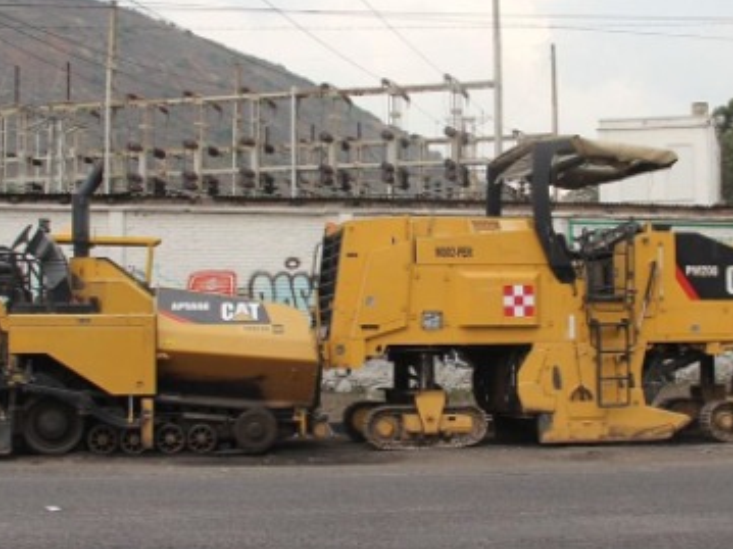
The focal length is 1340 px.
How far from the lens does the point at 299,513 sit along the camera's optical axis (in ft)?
34.0

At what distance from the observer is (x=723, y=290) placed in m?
16.3

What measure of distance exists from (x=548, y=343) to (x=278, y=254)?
825 centimetres

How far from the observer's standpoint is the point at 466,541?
908 cm

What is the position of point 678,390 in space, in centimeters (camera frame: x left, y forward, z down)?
(-510, 2156, 190)

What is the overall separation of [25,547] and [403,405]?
25.8ft

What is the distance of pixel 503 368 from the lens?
53.7ft

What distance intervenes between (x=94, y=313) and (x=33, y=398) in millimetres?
1159

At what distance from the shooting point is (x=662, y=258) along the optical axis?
16.0m

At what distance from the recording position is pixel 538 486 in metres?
12.0

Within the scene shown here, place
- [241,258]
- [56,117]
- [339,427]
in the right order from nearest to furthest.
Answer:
1. [339,427]
2. [241,258]
3. [56,117]

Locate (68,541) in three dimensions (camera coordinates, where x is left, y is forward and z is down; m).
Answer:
(2.01, 9.07, 1.81)

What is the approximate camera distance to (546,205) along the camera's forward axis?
15.7 meters

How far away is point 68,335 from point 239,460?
231 cm

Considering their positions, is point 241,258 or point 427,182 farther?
point 427,182

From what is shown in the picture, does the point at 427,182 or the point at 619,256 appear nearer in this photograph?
the point at 619,256

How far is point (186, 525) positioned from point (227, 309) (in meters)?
6.18

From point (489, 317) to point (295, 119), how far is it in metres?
16.5

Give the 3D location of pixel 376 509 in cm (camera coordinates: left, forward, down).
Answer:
(-8, 1058, 187)

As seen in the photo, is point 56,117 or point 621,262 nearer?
point 621,262

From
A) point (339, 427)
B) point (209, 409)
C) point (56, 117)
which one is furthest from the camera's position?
point (56, 117)

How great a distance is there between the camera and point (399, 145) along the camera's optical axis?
105 feet

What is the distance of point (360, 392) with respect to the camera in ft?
74.1
